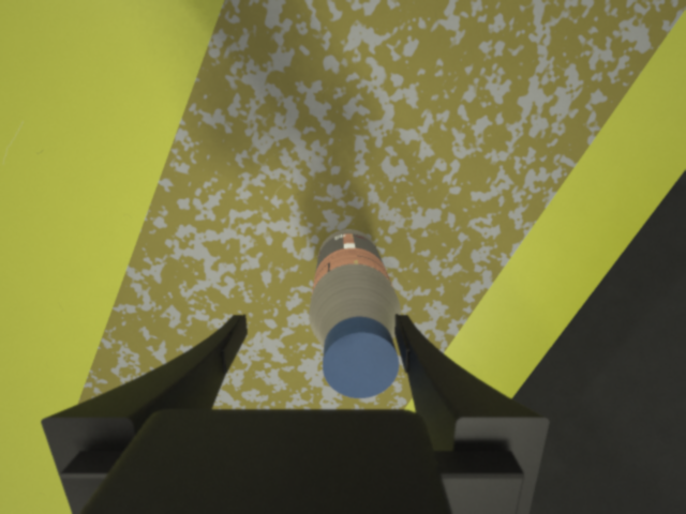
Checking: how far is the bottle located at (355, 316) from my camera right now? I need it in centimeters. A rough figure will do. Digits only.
14
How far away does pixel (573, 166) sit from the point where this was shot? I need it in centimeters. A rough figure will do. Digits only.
25
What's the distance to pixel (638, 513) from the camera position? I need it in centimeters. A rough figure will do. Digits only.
44
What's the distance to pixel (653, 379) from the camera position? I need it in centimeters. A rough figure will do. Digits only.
49
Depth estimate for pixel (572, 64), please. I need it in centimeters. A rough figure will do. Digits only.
23
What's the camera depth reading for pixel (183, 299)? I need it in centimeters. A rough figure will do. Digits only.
27
